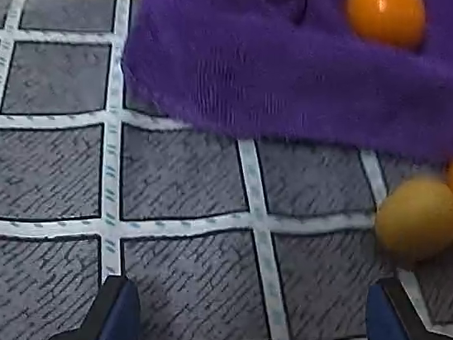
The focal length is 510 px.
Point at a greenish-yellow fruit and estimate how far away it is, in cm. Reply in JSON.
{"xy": [419, 218], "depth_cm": 13.3}
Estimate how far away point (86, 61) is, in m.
0.170
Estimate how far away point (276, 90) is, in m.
0.151
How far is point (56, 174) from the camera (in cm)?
14.0
